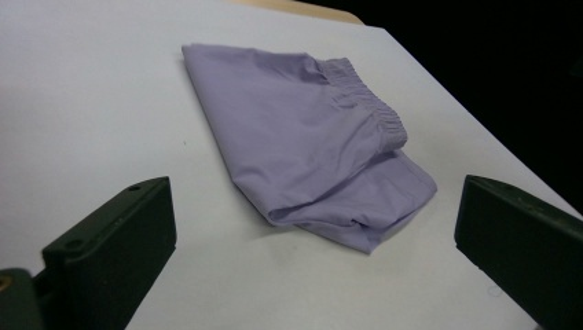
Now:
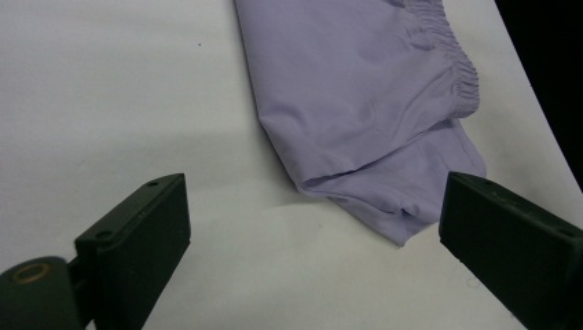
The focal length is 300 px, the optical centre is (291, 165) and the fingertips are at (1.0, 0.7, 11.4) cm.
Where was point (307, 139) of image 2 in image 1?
[269, 186]
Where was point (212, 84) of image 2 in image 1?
[196, 166]
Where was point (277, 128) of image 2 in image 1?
[245, 183]
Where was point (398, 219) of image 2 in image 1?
[357, 231]
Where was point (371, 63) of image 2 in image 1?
[312, 126]
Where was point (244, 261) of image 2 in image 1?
[237, 281]
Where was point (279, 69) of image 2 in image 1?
[241, 145]
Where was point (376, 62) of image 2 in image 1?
[315, 125]
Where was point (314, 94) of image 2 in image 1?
[269, 156]
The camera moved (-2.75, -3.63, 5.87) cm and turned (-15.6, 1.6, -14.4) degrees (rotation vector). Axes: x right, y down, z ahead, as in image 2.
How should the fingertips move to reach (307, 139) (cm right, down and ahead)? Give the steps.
Match in image 1: (269, 186)
Lens distortion: small
With the camera's turn undone = (269, 186) rotated by (15.6, -1.6, 14.4) degrees = (266, 97)
Disparity in y = 97 − 139 = -42 px
Pixels from centre = 97 − 165 = -68 px
Depth = (focal length × move down − pixels from centre × move ahead) / disparity = (300 × (-3.63) − (-68) × 5.87) / (-42) = (-1089 − (-399.16)) / (-42) = -689.84 / (-42) = 16.4 cm
Right of the camera = (x − centre x) × depth / focal length = (307 − 291) × 16.4 / 300 = 0.9 cm
Down from the camera = (y − centre y) × depth / focal length = (139 − 165) × 16.4 / 300 = -1.4 cm
Offset = (right, down, depth) − fingertips = (0.9, -1.4, 16.4) − (1.0, 0.7, 11.4) = (-0.1, -2.1, 5.0) cm
Between the fingers? no
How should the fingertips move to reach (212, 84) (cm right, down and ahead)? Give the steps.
Match in image 1: (196, 166)
Lens distortion: small
With the camera's turn undone = (196, 166) rotated by (15.6, -1.6, 14.4) degrees = (195, 56)
Disparity in y = 56 − 84 = -28 px
Pixels from centre = 56 − 165 = -109 px
Depth = (focal length × move down − pixels from centre × move ahead) / disparity = (300 × (-3.63) − (-109) × 5.87) / (-28) = (-1089 − (-639.83)) / (-28) = -449.17 / (-28) = 16.0 cm
Right of the camera = (x − centre x) × depth / focal length = (212 − 291) × 16.0 / 300 = -4.2 cm
Down from the camera = (y − centre y) × depth / focal length = (84 − 165) × 16.0 / 300 = -4.3 cm
Offset = (right, down, depth) − fingertips = (-4.2, -4.3, 16.0) − (1.0, 0.7, 11.4) = (-5.2, -5.0, 4.6) cm
Between the fingers? no
